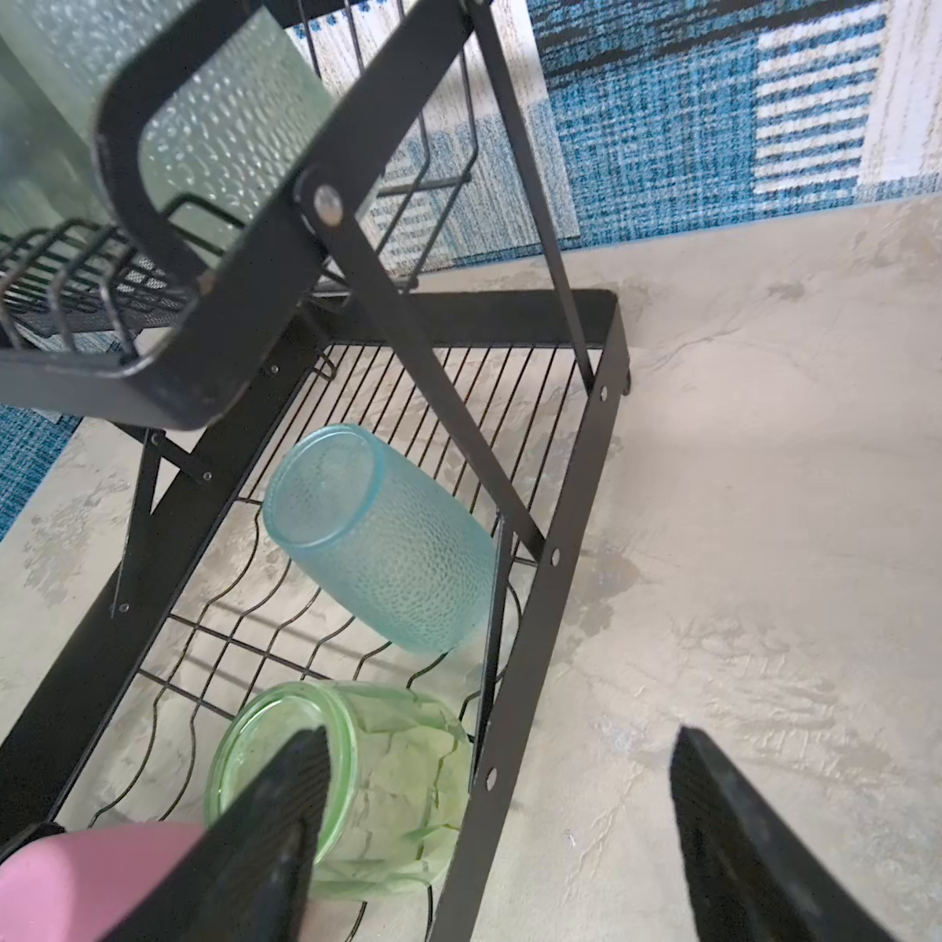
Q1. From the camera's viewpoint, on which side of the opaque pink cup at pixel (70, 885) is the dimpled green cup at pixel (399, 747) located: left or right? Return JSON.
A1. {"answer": "right"}

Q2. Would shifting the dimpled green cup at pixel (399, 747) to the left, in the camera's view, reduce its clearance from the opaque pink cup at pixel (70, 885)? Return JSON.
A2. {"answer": "yes"}

